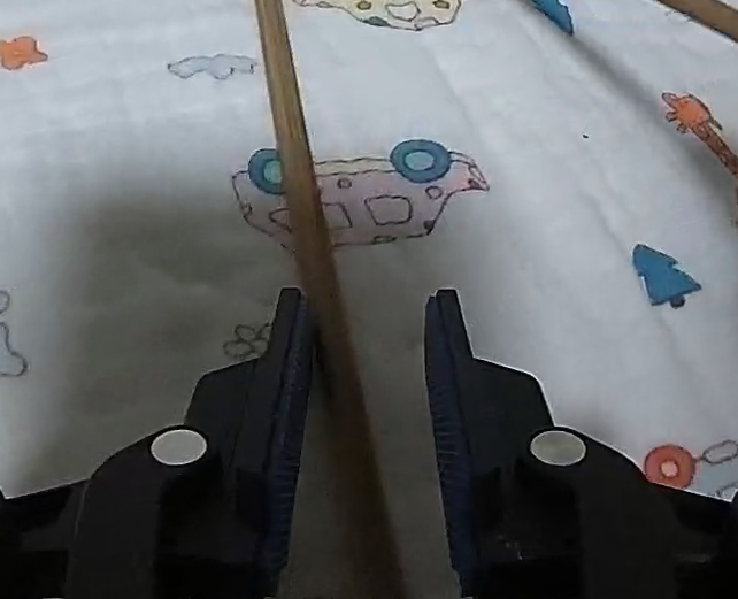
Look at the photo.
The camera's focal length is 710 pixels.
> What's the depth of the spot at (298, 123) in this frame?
It's 156 millimeters away.
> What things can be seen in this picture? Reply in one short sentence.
There is a black gripper, a long wooden stick and a white sheet printed with cars, a giraffe, a tree and other drawings.
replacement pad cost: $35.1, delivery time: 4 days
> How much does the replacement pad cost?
$35.1
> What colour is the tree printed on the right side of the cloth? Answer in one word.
Blue
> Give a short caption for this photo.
Gripper over a patterned sheet
